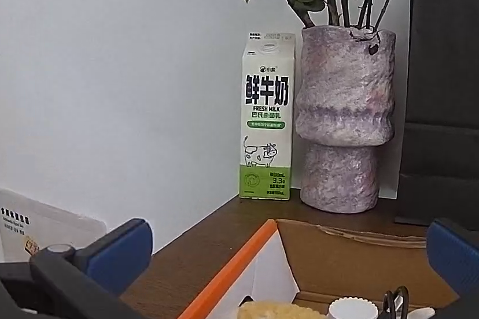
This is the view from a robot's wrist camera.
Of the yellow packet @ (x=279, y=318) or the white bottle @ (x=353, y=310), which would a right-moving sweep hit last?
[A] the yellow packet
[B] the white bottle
B
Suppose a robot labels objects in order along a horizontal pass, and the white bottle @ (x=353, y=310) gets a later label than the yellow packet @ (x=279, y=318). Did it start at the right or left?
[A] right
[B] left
B
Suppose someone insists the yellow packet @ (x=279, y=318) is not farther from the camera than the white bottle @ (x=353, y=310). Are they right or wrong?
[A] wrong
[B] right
B
